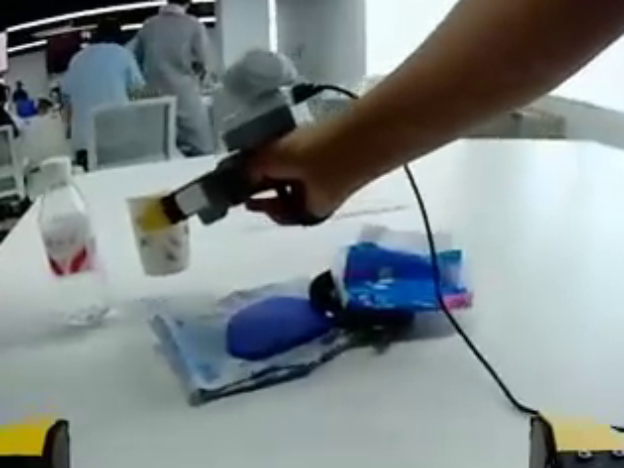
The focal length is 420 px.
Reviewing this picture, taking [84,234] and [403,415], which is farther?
[84,234]

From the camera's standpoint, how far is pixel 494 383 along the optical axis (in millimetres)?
323

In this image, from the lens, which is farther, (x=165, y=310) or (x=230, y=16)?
(x=230, y=16)

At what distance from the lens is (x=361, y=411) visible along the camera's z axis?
302 millimetres

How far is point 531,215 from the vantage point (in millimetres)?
716

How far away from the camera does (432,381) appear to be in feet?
1.088

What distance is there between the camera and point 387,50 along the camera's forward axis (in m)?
4.171

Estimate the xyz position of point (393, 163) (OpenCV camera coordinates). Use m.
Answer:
(0.056, -0.048, 0.283)

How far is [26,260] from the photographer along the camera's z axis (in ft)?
1.787

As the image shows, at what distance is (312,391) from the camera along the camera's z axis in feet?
1.063

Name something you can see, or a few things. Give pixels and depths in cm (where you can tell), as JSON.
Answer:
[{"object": "clear plastic bottle", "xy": [66, 246]}, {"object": "white round table", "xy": [266, 453], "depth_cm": 26.4}]

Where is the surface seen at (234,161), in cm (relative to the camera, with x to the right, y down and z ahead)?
(-6.3, -5.9, 33.7)

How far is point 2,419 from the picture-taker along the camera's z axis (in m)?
0.258

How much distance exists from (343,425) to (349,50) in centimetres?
513.8

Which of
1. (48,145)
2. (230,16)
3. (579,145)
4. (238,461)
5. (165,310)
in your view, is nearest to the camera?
(238,461)

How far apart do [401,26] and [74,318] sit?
14.128 ft

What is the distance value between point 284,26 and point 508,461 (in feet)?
23.135

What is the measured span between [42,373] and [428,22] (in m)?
4.067
